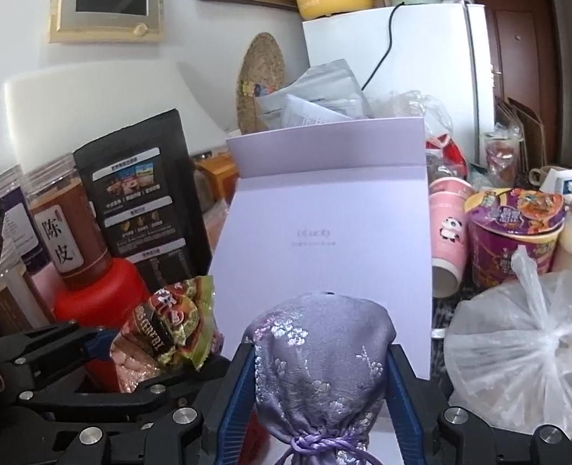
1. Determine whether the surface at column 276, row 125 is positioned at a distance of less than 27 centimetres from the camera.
No.
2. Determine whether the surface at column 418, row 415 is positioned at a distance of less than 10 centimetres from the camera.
Yes.
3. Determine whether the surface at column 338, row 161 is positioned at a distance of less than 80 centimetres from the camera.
Yes.
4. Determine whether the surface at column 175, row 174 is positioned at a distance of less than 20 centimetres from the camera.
No.
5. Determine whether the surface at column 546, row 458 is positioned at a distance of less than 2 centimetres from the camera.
No.
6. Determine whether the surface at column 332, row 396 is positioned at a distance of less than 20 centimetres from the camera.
Yes.
